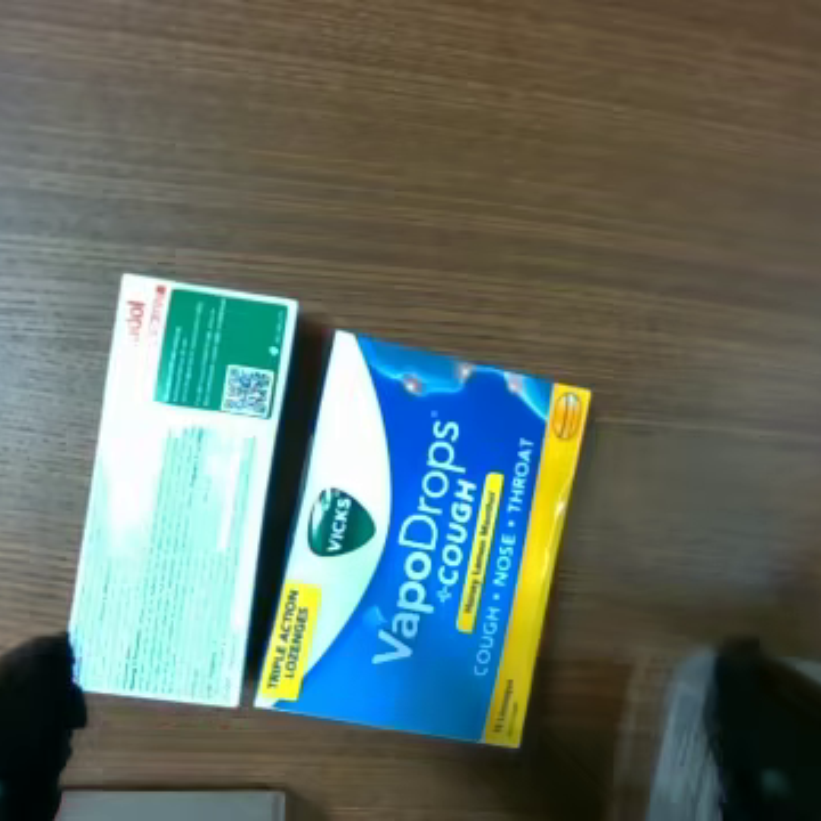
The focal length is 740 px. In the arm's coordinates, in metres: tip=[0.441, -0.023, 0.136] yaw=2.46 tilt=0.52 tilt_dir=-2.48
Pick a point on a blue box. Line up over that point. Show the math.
Blue box: pixel (429, 548)
Where the gripper would land: (338, 551)
Gap right in the image ≈ 0.027 m
Gap up in the image ≈ 0.000 m
Image right, in the arm's axes = (cos(yaw), sin(yaw)) = (cos(2.46), sin(2.46)) = (-0.777, 0.630)
Image up, in the arm's axes = (-sin(yaw), cos(yaw)) = (-0.630, -0.777)
Move = gap right * image right + gap up * image up = 0.027 * (-0.777, 0.630) + 0.000 * (-0.630, -0.777) = (-0.021, 0.017) m
Goal = tip + move = (0.441, -0.023) + (-0.021, 0.017) = (0.420, -0.006) m
Distance to move = sqrt((-0.021)^2 + 0.017^2) = 0.027 m
Lined up to begin with (within 0.02 m)? 0.027 >= 0.02, so no
